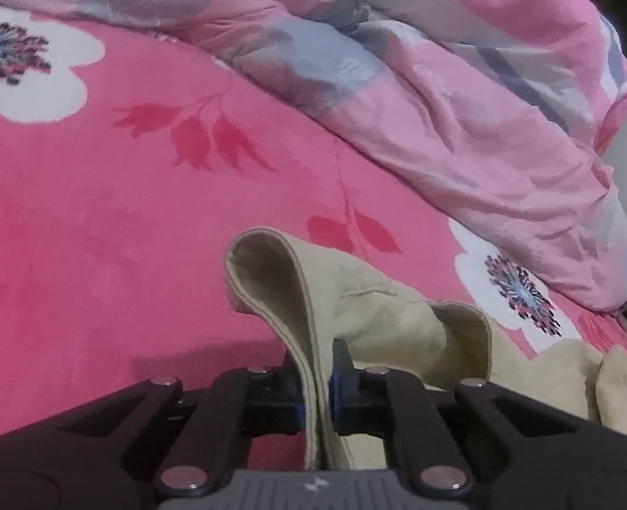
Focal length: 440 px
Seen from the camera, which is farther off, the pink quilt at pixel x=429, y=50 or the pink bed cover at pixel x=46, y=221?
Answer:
The pink quilt
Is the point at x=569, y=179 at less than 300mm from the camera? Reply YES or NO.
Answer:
NO
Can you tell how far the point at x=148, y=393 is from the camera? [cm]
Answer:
8.9cm
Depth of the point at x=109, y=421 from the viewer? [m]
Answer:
0.080m
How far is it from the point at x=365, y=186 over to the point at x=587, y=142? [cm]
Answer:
51.1cm
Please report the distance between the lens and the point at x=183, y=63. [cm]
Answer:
43.4cm
